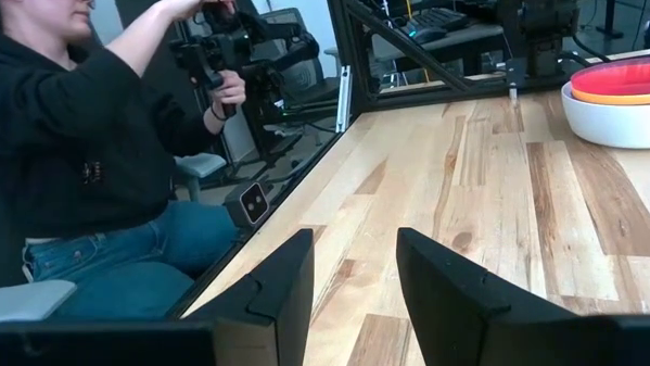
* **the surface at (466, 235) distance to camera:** 347 millimetres.
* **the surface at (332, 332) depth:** 286 millimetres.
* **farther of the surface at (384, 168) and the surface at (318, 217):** The surface at (384, 168).
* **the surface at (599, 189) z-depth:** 354 millimetres.
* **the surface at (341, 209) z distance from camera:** 453 millimetres.
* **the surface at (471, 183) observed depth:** 429 millimetres.
